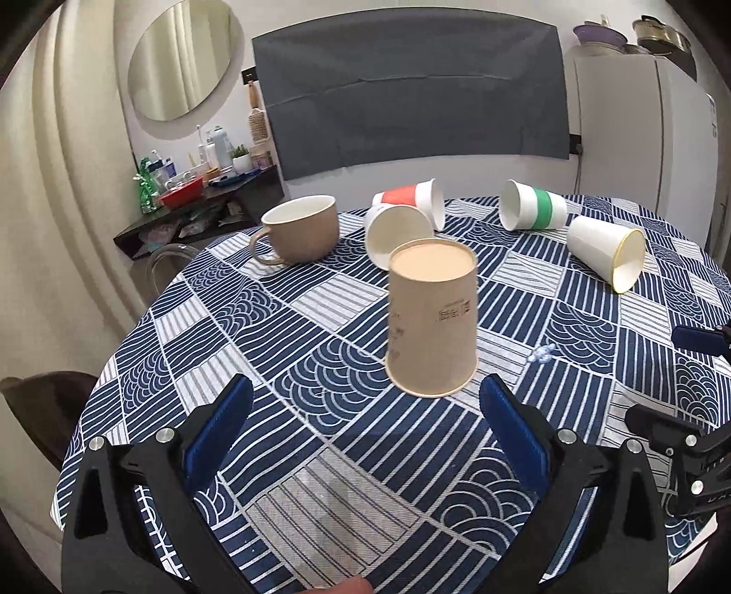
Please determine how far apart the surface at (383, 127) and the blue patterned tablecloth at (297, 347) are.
It comes to 88.2 cm.
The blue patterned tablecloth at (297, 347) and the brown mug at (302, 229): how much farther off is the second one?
Roughly 8.1 cm.
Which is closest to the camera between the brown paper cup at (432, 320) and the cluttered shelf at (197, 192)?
The closer one is the brown paper cup.
